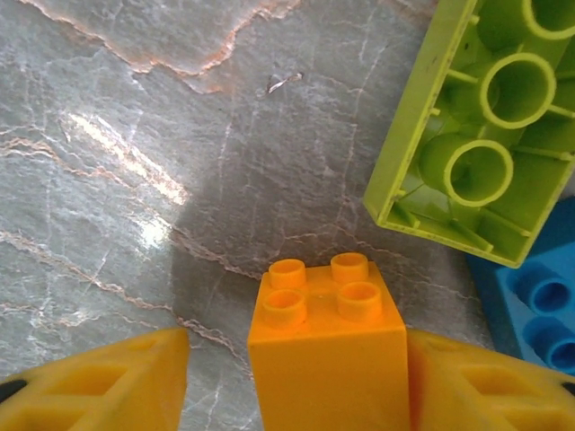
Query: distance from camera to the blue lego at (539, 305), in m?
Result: 0.079 m
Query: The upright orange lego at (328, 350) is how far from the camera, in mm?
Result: 70 mm
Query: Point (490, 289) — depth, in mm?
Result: 89 mm
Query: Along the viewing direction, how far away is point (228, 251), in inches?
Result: 3.9 in
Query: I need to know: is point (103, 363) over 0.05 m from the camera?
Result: yes
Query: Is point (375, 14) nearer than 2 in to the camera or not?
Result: no
